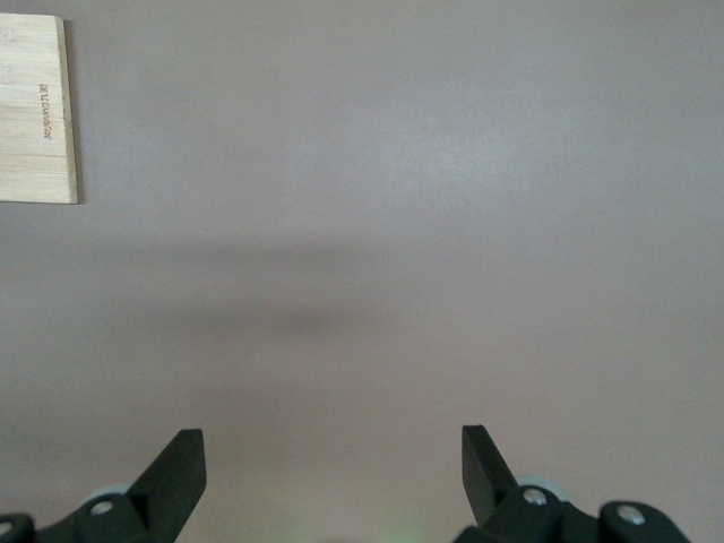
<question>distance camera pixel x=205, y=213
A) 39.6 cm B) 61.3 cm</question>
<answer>B) 61.3 cm</answer>
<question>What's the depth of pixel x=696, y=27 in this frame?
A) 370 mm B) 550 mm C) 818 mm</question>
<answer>B) 550 mm</answer>
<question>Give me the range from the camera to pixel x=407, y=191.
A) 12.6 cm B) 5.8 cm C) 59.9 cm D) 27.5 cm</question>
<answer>C) 59.9 cm</answer>
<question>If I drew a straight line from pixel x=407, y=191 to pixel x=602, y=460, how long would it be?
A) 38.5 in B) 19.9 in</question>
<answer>B) 19.9 in</answer>
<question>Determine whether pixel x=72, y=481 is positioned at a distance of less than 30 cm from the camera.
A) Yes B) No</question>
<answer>B) No</answer>
